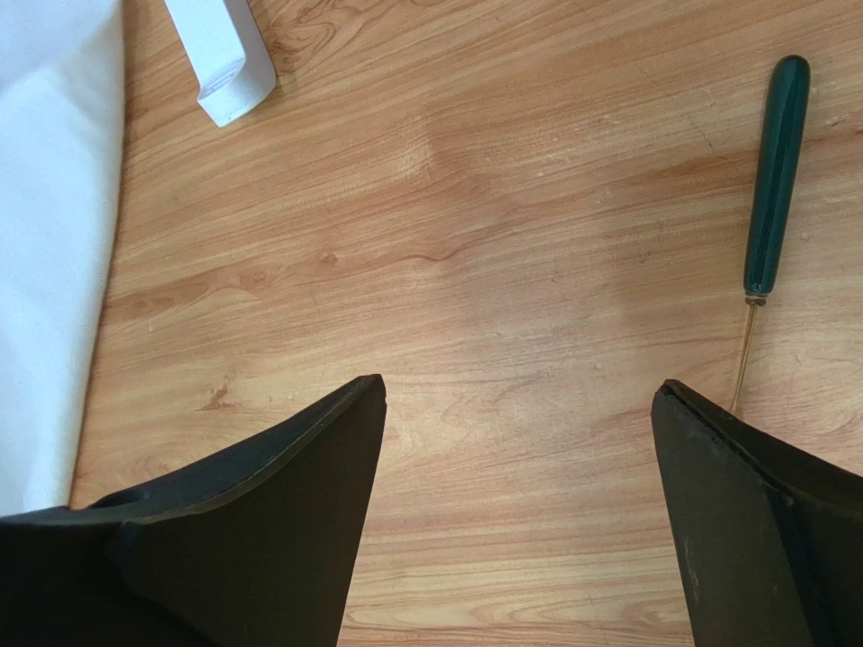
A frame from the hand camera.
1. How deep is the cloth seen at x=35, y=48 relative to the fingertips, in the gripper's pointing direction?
24.7cm.
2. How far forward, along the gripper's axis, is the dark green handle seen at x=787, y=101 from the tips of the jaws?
10.1cm.
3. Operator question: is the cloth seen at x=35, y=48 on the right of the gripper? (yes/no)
No.
